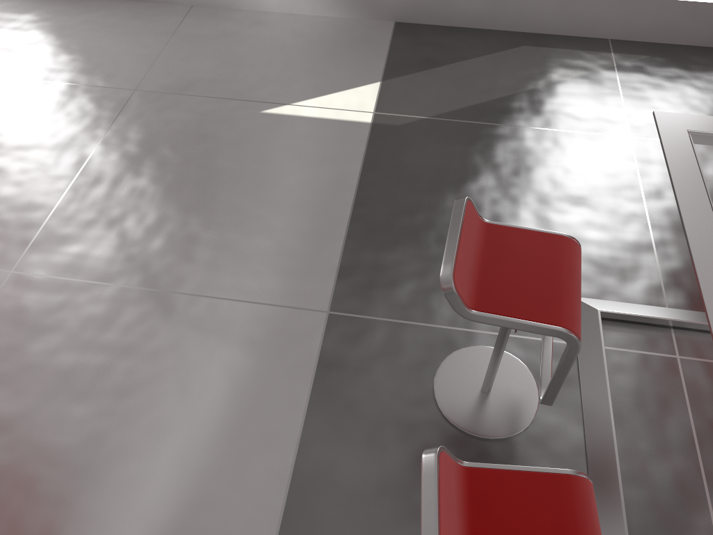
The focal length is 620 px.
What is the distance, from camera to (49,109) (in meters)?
3.71

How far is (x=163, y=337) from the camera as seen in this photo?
8.66ft

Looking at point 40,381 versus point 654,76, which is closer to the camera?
point 40,381

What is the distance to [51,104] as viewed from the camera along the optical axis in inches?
147

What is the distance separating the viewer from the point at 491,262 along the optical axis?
1.94 m

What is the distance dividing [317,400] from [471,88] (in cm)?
234

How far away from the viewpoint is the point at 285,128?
3594mm

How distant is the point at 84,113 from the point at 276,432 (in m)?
2.42

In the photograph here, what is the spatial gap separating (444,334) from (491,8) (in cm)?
265

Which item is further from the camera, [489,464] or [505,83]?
[505,83]

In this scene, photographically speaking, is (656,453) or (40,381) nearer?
(656,453)

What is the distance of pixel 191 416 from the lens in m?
2.40

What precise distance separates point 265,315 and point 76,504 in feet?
3.32

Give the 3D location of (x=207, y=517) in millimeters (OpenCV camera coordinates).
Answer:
(-520, 872, 2151)

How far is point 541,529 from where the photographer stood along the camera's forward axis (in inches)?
55.6

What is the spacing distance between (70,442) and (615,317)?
2279 millimetres

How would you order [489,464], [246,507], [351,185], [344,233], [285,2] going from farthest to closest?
[285,2], [351,185], [344,233], [246,507], [489,464]

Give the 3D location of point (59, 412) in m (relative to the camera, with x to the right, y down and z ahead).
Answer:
(-1.16, 0.57, 2.41)

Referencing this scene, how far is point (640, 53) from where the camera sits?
163 inches

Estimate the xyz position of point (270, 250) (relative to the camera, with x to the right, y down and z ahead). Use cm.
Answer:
(-41, -8, 297)

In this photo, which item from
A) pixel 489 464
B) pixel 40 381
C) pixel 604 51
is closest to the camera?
pixel 489 464

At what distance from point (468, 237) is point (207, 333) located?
50.8 inches

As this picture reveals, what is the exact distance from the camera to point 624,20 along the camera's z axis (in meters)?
4.15
